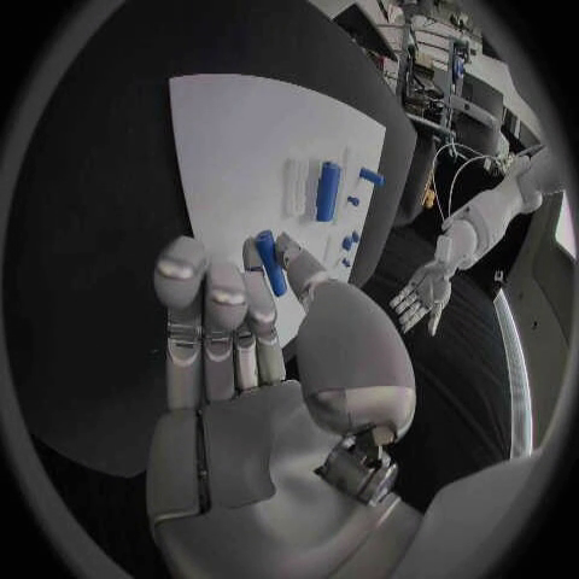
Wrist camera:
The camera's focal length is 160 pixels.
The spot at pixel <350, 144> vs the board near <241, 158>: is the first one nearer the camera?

No

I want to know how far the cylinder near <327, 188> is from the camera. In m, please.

0.188

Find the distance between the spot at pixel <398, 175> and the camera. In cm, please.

41.6

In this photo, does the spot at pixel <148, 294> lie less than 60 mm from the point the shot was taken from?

No

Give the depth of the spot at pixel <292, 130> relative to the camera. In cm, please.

14.6

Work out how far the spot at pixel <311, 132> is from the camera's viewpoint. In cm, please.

16.0

